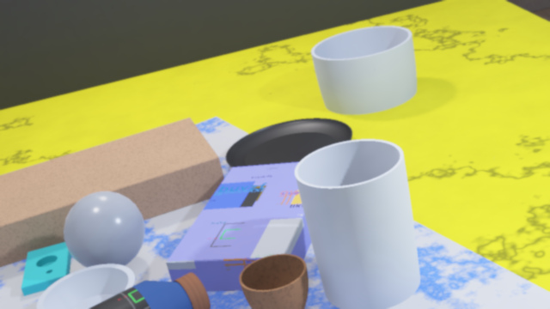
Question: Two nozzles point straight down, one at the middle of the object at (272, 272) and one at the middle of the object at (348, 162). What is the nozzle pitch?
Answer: 68 mm

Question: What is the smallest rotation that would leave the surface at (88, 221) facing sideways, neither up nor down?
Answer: 42 degrees

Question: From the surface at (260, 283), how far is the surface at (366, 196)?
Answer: 117 mm

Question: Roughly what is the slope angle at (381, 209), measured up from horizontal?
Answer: 89 degrees

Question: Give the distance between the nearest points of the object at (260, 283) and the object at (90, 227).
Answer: 128 mm

